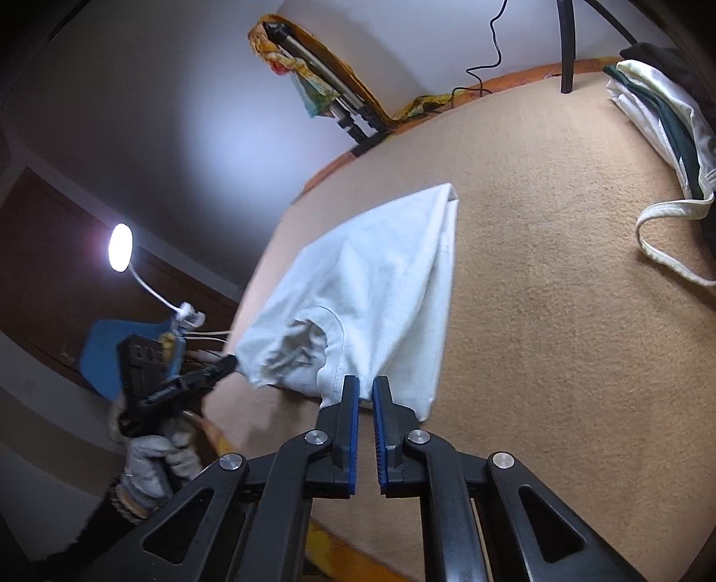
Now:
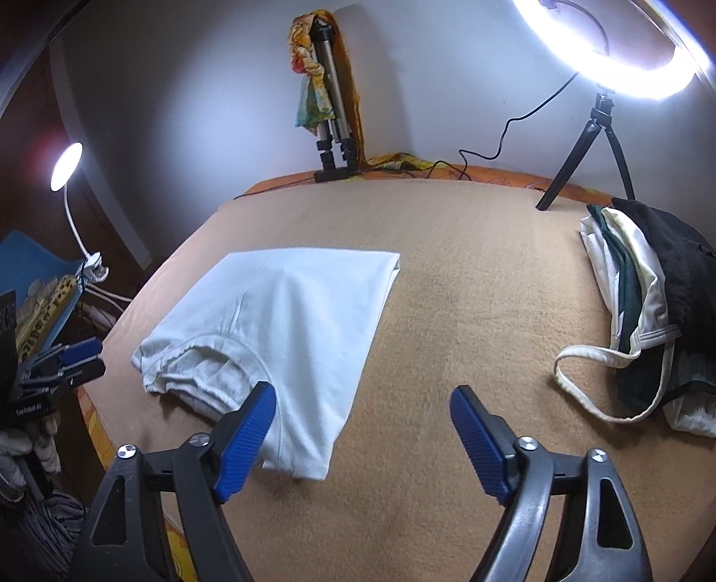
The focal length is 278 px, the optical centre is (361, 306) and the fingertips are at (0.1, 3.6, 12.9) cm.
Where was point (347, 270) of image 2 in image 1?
[405, 214]
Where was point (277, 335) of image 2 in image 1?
[355, 292]
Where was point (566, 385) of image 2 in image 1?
[657, 255]
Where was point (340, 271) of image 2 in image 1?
[399, 217]
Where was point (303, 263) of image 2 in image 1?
[365, 225]
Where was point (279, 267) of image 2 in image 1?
[344, 236]
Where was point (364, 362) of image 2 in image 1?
[450, 294]
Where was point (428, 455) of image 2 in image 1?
[536, 370]
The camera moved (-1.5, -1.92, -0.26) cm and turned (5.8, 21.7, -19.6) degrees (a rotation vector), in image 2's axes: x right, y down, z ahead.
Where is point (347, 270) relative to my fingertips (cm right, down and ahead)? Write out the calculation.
In image 1: (405, 214)
Lens distortion: too large to triangulate
Depth by eye: about 24.2 cm
Right of the camera = (x - centre x) * depth / focal length = (347 - 361) * 24.2 / 278 = -1.2 cm
Down from the camera = (y - centre y) * depth / focal length = (270 - 306) * 24.2 / 278 = -3.1 cm
From the fingertips = (right, down, depth) - fingertips = (-1.2, -3.1, 24.2) - (0.1, 3.6, 12.9) = (-1.3, -6.7, 11.3) cm
If I closed now, would that point be between the fingertips? no
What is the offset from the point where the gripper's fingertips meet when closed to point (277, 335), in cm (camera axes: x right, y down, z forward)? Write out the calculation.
In image 1: (355, 292)
Lens distortion: too large to triangulate
Depth by eye: about 19.6 cm
Right of the camera: about -6.2 cm
Down from the camera: about 2.1 cm
From the fingertips = (right, down, depth) - fingertips = (-6.2, 2.1, 19.6) - (0.1, 3.6, 12.9) = (-6.3, -1.5, 6.7) cm
If I closed now, would that point be between the fingertips? no
